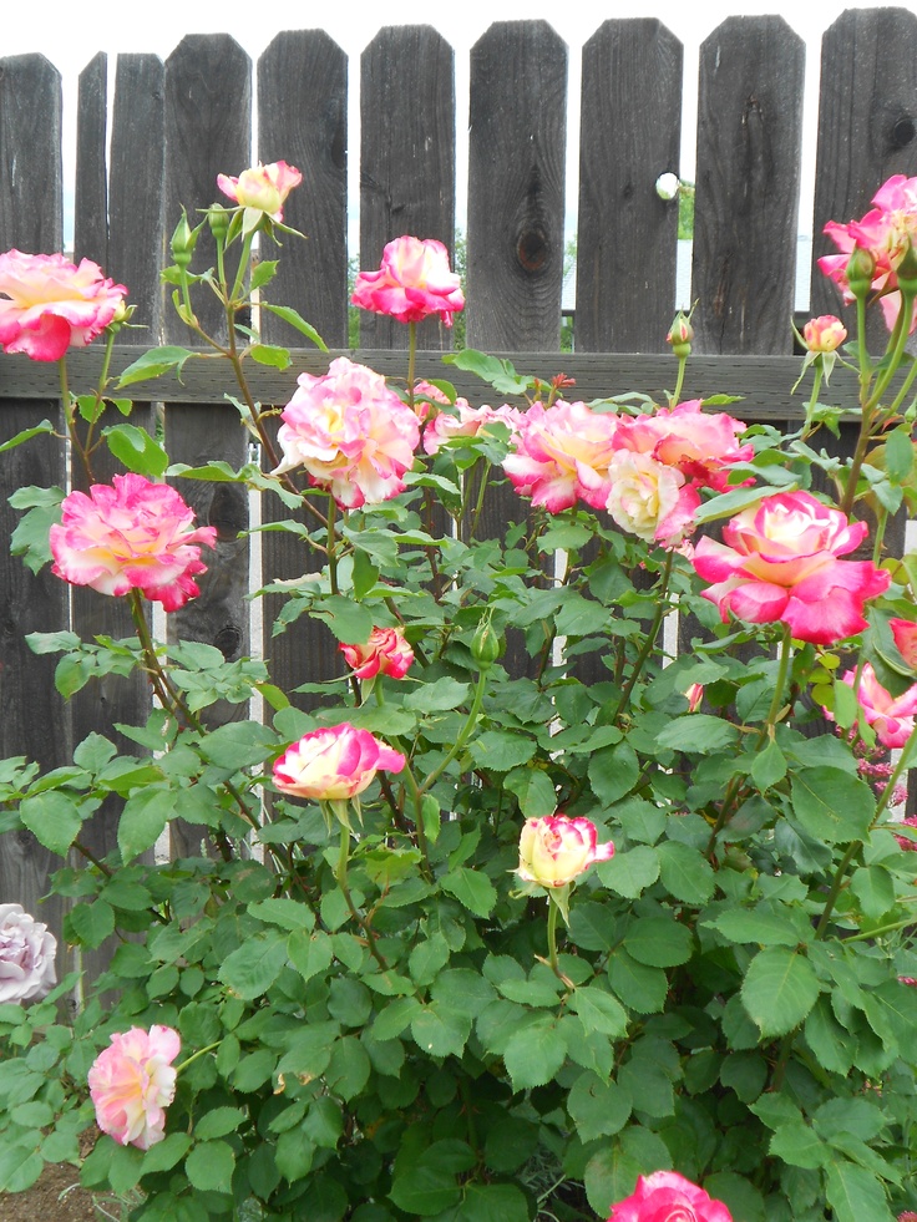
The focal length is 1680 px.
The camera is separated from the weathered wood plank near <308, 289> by 2.3 m.
